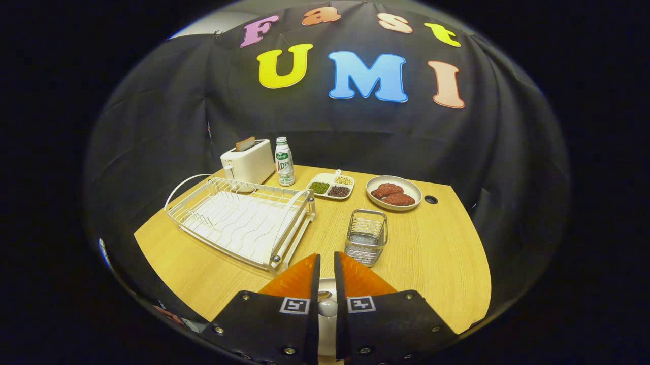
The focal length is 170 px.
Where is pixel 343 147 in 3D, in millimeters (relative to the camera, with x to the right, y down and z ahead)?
(64, -226, 760)

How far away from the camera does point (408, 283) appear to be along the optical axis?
261mm

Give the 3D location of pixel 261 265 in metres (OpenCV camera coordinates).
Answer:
(-0.119, 0.153, 0.245)

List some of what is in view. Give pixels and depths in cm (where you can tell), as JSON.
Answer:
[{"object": "white toaster", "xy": [248, 162], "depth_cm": 52.1}, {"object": "small metal mesh basket", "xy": [366, 238]}, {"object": "wooden table", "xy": [431, 253], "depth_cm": 32.4}, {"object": "white wire dish rack", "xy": [238, 220]}, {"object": "metal spoon", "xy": [325, 304]}, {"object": "drink bottle", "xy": [284, 162], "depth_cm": 56.7}]

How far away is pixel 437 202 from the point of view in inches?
20.80

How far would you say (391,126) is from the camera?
0.657 m

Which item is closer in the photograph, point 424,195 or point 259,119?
point 424,195

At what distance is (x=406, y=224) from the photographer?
1.404ft

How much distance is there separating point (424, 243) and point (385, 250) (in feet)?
0.379

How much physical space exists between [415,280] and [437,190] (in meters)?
0.491

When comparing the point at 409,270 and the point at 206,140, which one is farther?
the point at 206,140

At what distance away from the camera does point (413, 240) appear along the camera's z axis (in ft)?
1.220

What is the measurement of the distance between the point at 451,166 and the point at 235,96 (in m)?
1.227

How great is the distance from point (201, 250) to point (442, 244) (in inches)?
25.54

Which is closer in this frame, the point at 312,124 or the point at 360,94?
the point at 360,94

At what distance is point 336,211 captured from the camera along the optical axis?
491 mm

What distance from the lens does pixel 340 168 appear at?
822 millimetres

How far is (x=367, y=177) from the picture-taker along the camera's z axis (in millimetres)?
709
